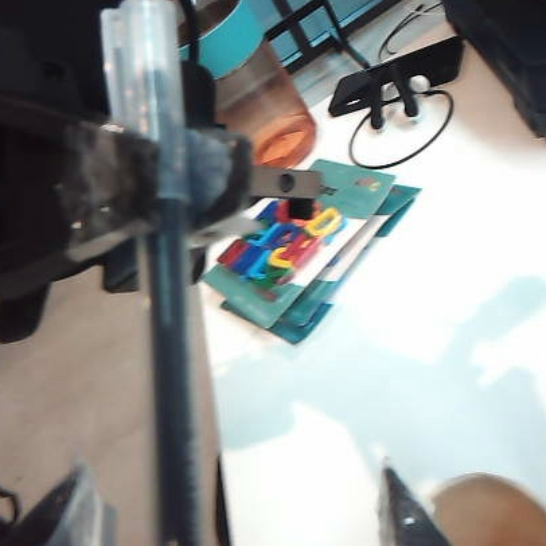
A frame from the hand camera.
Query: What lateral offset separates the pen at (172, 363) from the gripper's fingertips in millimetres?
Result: 9 to the left
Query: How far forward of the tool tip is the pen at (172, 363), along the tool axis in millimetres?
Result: 8
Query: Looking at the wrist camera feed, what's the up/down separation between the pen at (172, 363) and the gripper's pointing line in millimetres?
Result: 16 up
